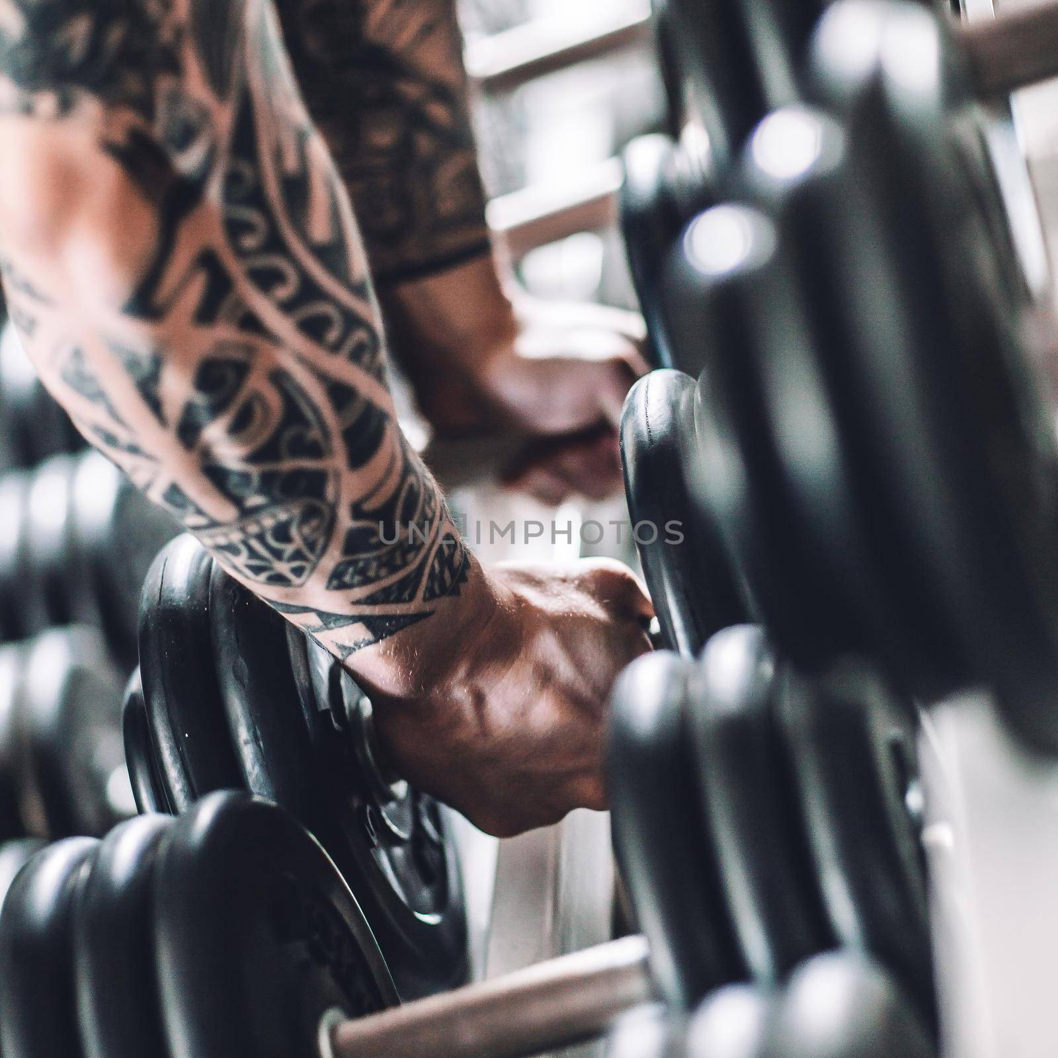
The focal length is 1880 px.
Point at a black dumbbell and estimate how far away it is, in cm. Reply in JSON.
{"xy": [293, 756], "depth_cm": 73.3}
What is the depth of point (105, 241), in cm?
61.2
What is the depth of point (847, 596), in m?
0.55
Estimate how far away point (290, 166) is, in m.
0.64
